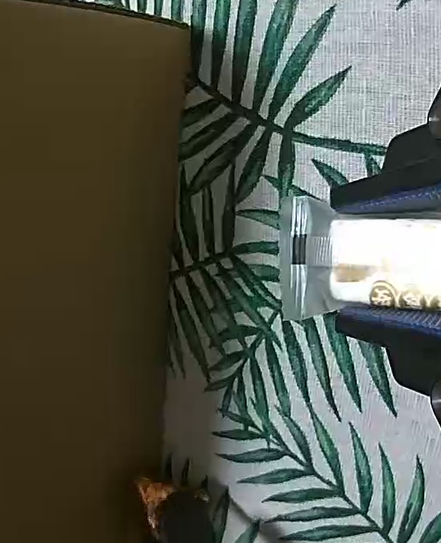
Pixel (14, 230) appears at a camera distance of 12.6 centimeters.
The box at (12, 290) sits 13.1 centimeters from the camera.
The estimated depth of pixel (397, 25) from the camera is 11.0 centimeters.
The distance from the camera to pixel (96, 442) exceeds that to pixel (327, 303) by 4.2 centimeters.
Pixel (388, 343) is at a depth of 9.5 centimeters.
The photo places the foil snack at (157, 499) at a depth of 18.2 centimeters.
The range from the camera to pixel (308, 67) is 13.0 centimeters.
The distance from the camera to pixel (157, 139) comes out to 15.8 centimeters.
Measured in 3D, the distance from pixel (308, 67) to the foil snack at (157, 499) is 16.5 centimeters.
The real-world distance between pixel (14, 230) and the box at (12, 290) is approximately 1.7 centimeters.
